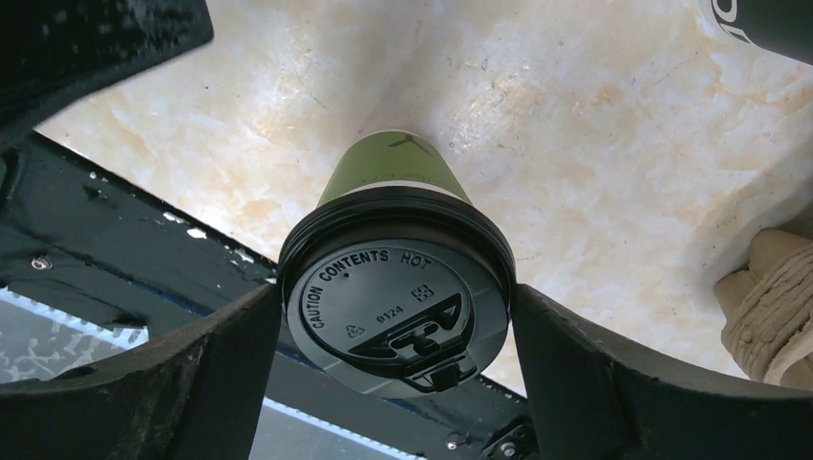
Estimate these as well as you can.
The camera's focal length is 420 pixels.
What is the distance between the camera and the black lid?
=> Looks like 130mm.
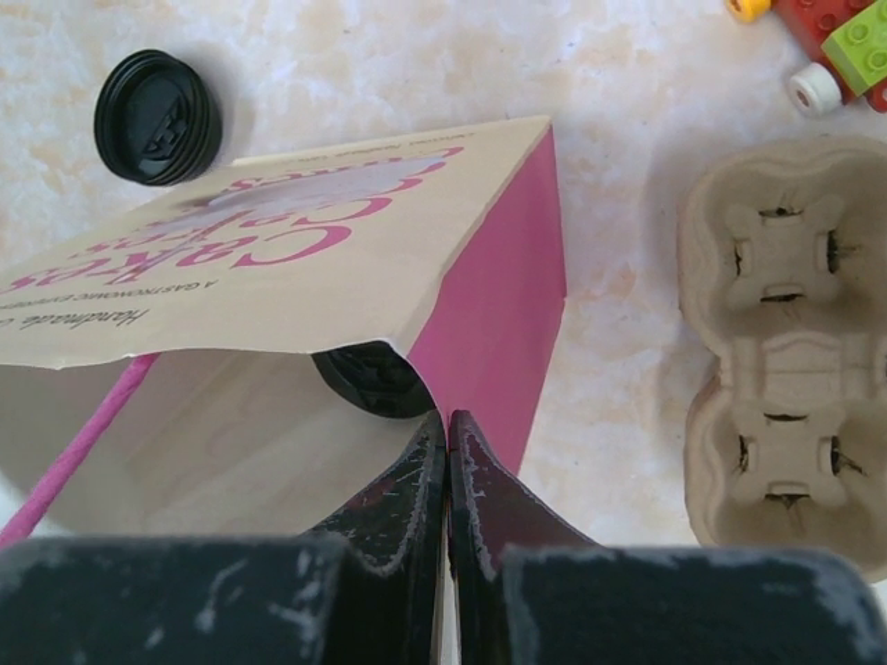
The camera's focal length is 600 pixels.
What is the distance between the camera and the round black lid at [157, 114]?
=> Looks like 433mm.
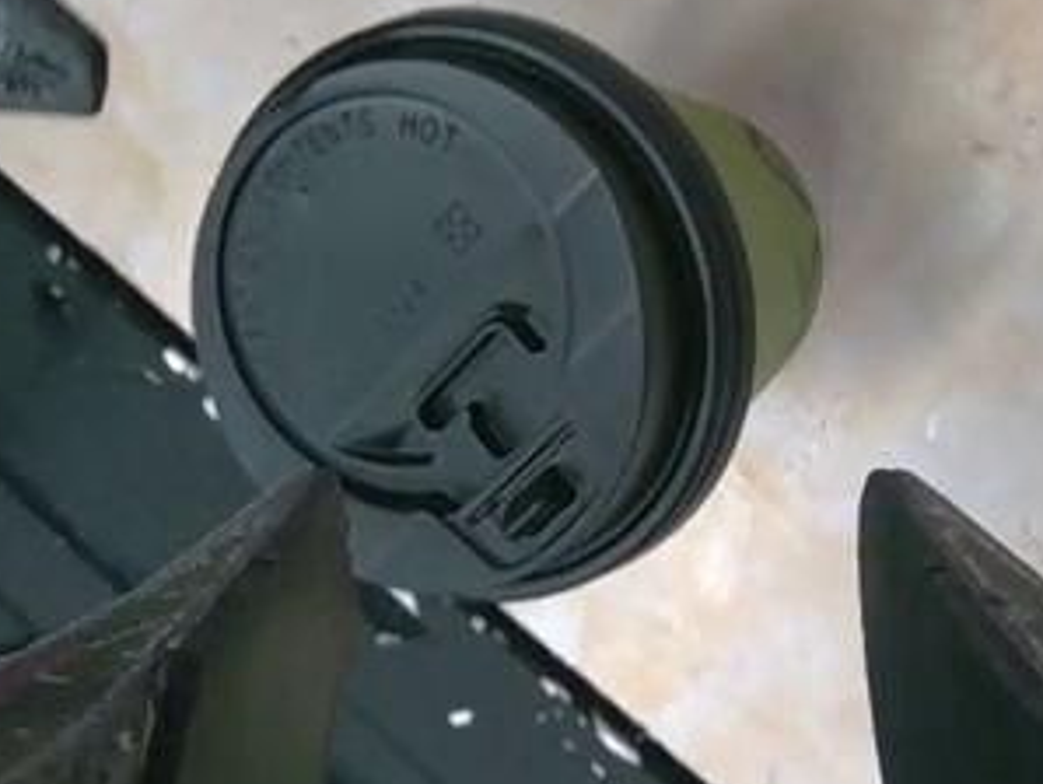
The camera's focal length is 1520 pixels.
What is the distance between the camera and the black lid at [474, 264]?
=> Looks like 214mm.
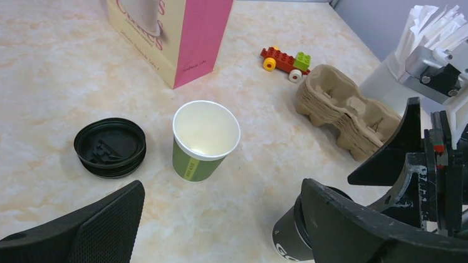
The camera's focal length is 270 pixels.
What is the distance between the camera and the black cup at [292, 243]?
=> Looks like 340mm.
